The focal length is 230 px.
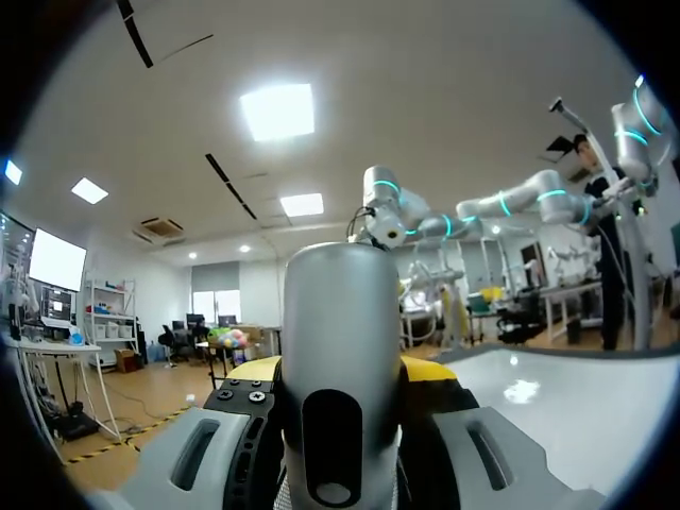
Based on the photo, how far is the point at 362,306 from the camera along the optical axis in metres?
0.085

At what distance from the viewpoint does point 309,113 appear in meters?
1.606

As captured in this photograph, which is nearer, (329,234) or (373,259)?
(373,259)

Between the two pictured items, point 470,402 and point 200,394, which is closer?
point 470,402

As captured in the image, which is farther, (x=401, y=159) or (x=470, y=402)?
(x=401, y=159)

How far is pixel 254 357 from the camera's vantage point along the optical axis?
4.207m

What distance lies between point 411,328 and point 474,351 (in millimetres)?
4044

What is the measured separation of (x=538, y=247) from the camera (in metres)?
3.996

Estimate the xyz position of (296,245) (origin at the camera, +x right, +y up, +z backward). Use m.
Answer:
(-1.025, 0.361, -4.694)

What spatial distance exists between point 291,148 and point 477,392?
2.448 metres

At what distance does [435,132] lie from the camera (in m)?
2.013

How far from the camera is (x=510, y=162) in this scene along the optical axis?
94.98 inches

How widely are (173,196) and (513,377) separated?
354.2cm

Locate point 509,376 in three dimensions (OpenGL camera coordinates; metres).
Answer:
(0.358, -0.248, -0.348)

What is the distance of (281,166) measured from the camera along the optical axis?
7.765 ft

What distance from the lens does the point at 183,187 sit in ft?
7.290

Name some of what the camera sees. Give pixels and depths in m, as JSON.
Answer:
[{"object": "probe", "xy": [341, 341], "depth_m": 0.080}]
